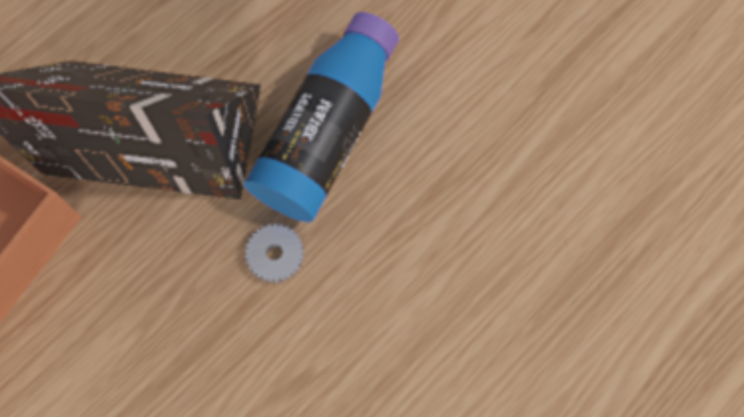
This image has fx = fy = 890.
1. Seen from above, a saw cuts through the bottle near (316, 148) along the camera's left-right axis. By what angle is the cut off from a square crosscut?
24 deg
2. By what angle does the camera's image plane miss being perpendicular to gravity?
17 deg
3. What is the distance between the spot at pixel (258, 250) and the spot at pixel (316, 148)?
7 cm
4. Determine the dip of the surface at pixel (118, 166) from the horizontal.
90 deg
